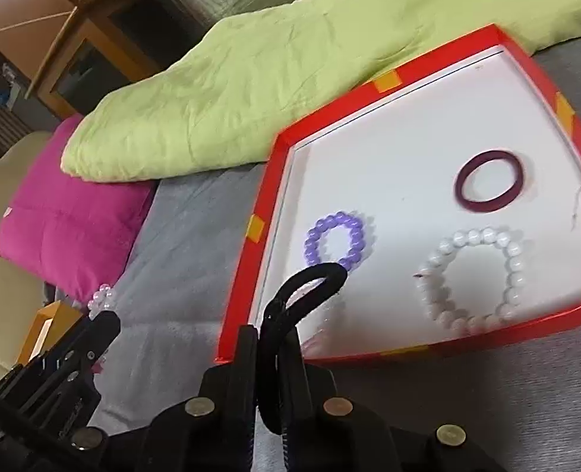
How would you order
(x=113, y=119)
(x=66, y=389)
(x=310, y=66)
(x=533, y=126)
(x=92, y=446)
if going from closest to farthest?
(x=92, y=446), (x=66, y=389), (x=533, y=126), (x=310, y=66), (x=113, y=119)

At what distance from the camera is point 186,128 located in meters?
0.430

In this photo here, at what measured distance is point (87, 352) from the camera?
7.31 inches

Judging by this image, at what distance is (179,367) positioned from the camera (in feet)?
1.007

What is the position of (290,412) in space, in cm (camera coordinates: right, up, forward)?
(0.0, -4.1, 7.8)

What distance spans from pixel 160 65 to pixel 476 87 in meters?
0.869

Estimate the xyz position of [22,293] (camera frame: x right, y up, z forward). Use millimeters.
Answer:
(-590, -128, 642)

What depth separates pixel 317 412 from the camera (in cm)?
7.8

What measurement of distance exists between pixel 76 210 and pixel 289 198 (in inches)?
15.93

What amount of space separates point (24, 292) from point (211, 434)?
0.811 metres

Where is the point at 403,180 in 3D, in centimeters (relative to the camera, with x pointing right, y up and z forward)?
(8.6, 4.2, 26.7)

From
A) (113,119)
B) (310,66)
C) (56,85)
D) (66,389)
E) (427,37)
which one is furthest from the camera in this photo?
(56,85)

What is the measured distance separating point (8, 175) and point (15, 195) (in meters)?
0.350

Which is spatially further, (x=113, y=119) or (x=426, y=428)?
(x=113, y=119)

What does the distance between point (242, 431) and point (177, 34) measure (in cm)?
110.5

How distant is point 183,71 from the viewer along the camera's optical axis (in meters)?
0.553

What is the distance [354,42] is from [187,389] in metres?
0.368

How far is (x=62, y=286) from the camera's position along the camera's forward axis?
0.531 metres

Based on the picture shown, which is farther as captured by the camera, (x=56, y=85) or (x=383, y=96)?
(x=56, y=85)

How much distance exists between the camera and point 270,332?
112 mm

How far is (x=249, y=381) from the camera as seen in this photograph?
8.9 cm

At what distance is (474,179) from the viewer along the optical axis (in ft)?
0.727

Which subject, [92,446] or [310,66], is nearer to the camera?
[92,446]
